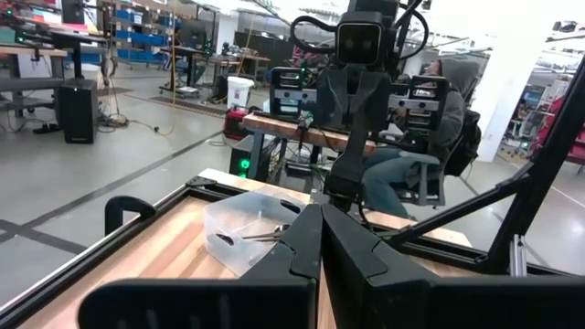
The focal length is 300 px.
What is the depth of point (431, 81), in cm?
29.9
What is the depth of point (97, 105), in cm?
322.7
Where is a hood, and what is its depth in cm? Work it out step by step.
Position in the image: (460, 69)
Edges: (456, 88), (460, 59)
Span in the image = sqrt((460 - 456)**2 + (88 - 59)**2) = 29 px
True span ~ 16.6 cm
Depth = focal length * true span / span in the image = 300 * 16.6 / 29 = 171.7 cm
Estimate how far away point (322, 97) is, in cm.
30.3
